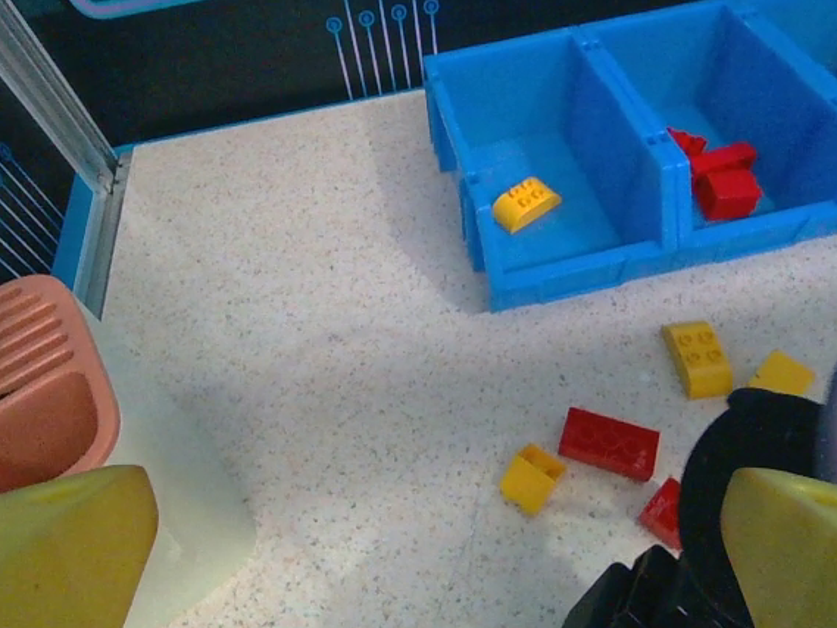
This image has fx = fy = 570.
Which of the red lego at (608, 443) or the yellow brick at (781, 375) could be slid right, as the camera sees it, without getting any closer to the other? the yellow brick
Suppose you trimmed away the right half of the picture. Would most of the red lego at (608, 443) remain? no
